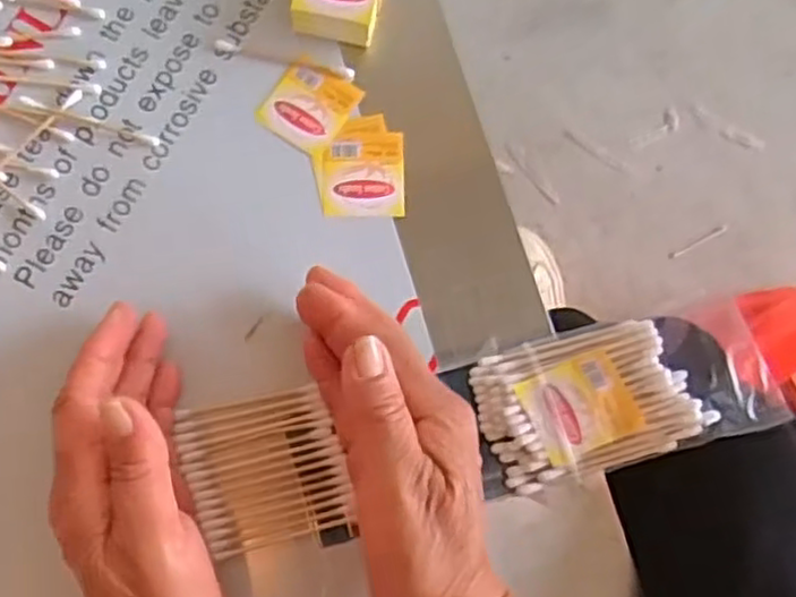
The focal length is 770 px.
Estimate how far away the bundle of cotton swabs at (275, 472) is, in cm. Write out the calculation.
Edge pixels: (189, 491), (345, 459)
Actual size ≈ 7.2 cm
Size in pixels = √((345 - 189)² + (491 - 459)²) = 159 px
Distance = focal length × actual size / size in pixels = 770 × 7.2 / 159 = 34.9 cm
